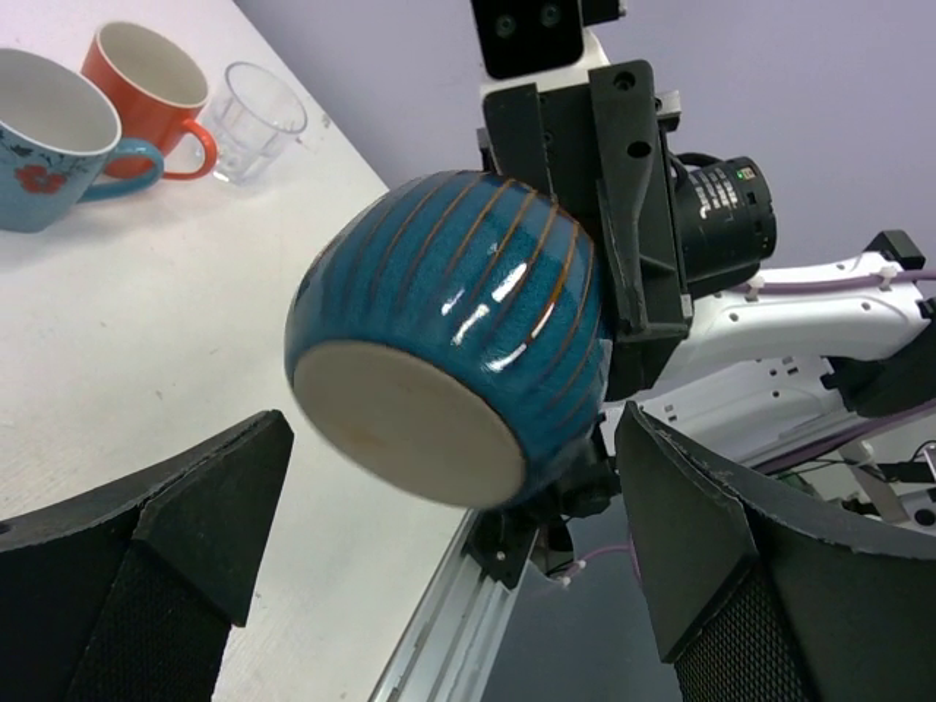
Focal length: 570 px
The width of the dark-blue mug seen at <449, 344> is eighty-four millimetres.
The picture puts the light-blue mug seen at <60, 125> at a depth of three hundred eighty-three millimetres.
